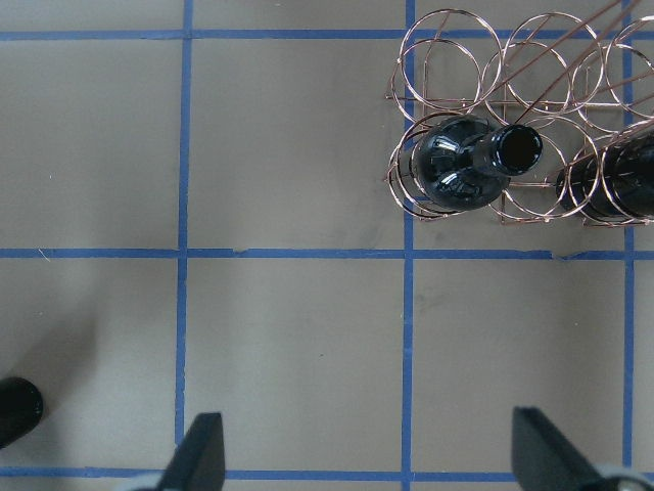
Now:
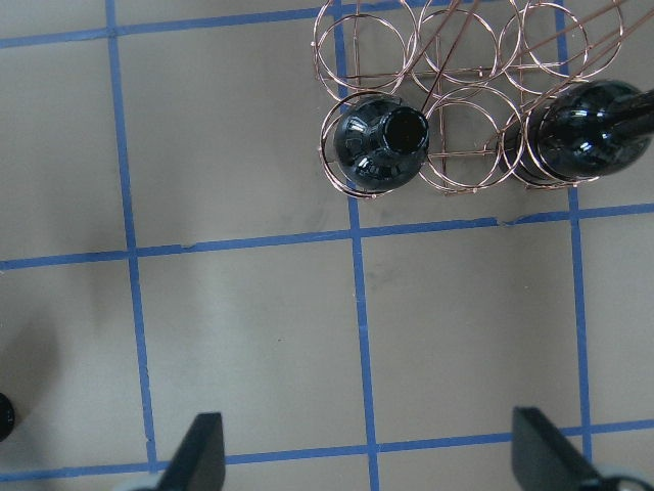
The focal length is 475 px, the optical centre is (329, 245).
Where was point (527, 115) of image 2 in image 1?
[604, 150]
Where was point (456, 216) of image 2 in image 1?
[511, 246]
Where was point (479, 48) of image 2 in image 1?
[547, 83]
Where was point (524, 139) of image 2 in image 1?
[600, 174]
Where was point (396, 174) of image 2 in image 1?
[477, 195]
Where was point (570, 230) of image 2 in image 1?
[624, 270]
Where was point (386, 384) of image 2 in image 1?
[426, 410]
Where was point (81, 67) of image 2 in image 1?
[153, 64]
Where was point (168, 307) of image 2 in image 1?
[212, 310]
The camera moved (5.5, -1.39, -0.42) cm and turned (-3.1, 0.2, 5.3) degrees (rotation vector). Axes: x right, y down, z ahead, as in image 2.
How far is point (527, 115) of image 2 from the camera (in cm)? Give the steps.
Match in image 1: (604, 150)
Lens distortion: small
Without the rotation = (604, 150) rotated by (3.1, -0.2, -5.3) degrees = (594, 98)
Parallax in x = 594 − 527 = 67 px
Pixels from centre = 594 − 329 = 265 px
Depth = (focal length × move right − pixels from centre × move ahead) / parallax = (475 × 5.5 − 265 × (-0.42)) / 67 = (2612.5 − (-111.3)) / 67 = 2723.8 / 67 = 40.7 cm
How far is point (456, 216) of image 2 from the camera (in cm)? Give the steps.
Match in image 1: (511, 246)
Lens distortion: small
Without the rotation = (511, 246) rotated by (3.1, -0.2, -5.3) degrees = (508, 204)
Parallax in x = 508 − 456 = 52 px
Pixels from centre = 508 − 329 = 179 px
Depth = (focal length × move right − pixels from centre × move ahead) / parallax = (475 × 5.5 − 179 × (-0.42)) / 52 = (2612.5 − (-75.18)) / 52 = 2687.68 / 52 = 51.7 cm
